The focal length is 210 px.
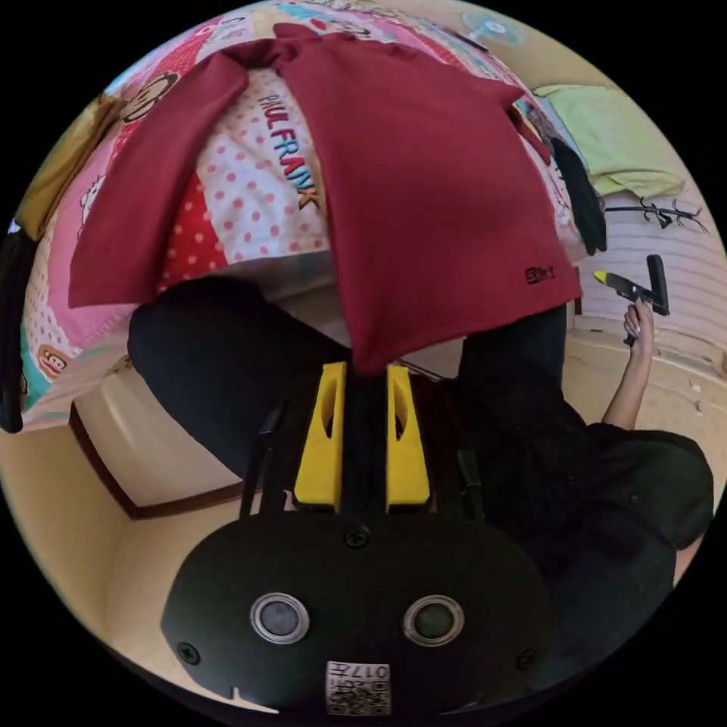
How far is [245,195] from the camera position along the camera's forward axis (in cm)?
11.4

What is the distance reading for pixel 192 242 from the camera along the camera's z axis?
0.118m
